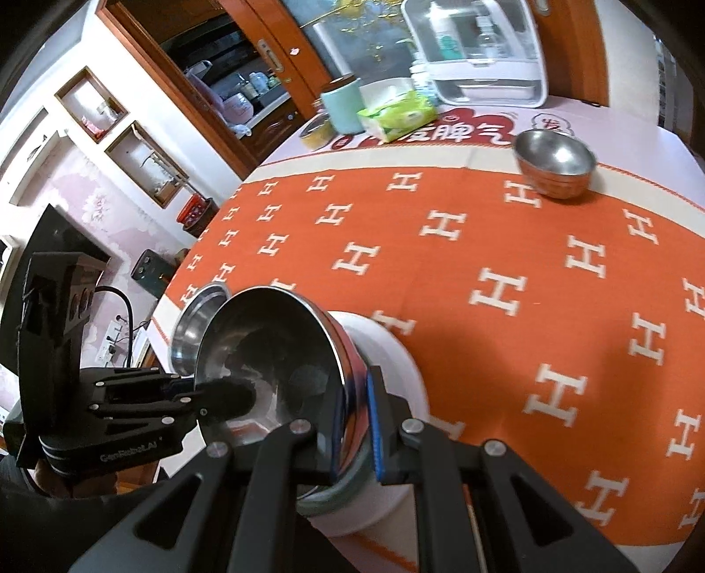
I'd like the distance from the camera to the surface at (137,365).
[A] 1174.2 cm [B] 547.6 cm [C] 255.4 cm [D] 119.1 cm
D
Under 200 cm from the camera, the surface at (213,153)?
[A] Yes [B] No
A
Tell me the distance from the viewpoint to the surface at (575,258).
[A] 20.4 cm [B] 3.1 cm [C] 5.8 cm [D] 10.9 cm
A
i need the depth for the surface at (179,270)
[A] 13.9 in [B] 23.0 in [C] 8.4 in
B
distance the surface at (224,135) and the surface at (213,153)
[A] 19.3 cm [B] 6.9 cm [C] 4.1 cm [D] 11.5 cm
A
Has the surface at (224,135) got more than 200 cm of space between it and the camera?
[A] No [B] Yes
A
